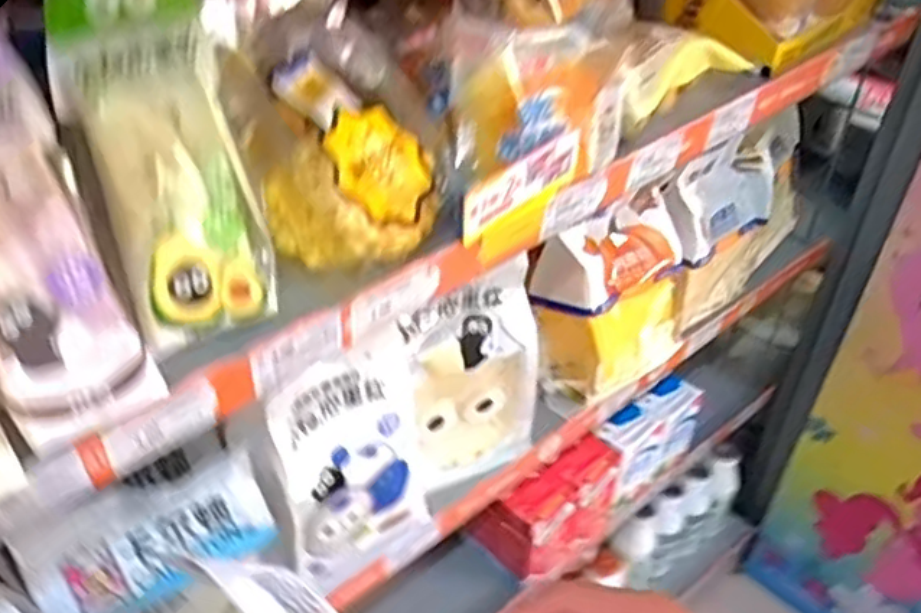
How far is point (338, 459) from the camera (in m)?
0.520
